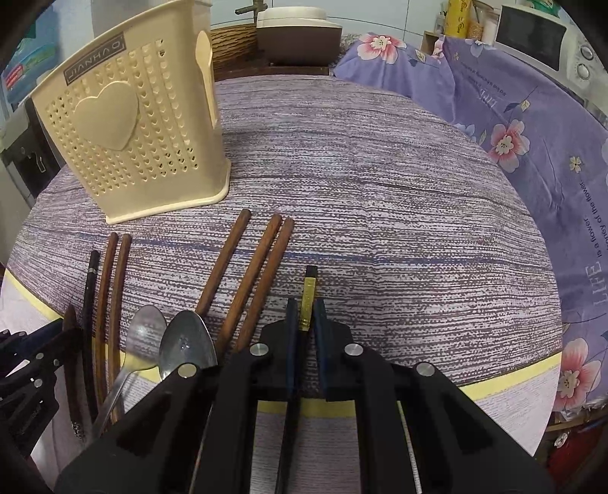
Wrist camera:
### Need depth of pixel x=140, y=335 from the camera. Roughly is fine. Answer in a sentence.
From where the picture was taken, pixel x=140, y=335 is about 4 inches away.

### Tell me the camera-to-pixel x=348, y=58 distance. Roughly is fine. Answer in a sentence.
The camera is separated from pixel x=348, y=58 by 19 inches.

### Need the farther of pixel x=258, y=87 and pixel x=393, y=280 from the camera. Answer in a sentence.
Of pixel x=258, y=87 and pixel x=393, y=280, the one farther from the camera is pixel x=258, y=87.

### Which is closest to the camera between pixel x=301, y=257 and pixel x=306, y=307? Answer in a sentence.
Between pixel x=301, y=257 and pixel x=306, y=307, the one more in the foreground is pixel x=306, y=307.

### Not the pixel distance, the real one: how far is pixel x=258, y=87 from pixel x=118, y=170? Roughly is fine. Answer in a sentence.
The actual distance between pixel x=258, y=87 and pixel x=118, y=170 is close to 13 inches.

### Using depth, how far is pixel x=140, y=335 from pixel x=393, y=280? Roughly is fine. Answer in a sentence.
The straight-line distance between pixel x=140, y=335 and pixel x=393, y=280 is 7 inches.

